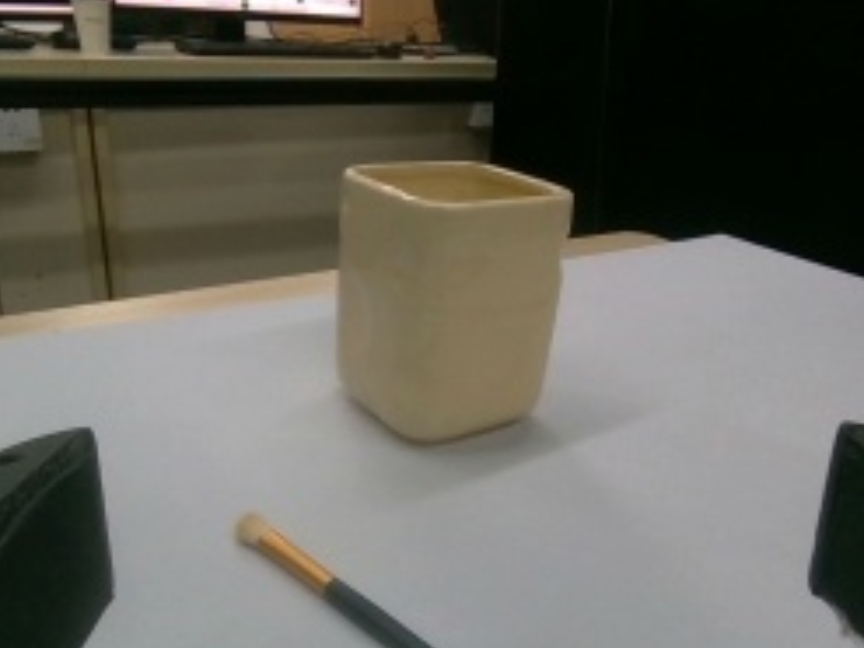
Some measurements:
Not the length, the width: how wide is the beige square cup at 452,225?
Around 9.5 centimeters.
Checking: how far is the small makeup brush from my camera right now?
Around 27.2 centimeters.
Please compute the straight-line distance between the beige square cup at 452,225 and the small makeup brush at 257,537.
Around 13.8 centimeters.
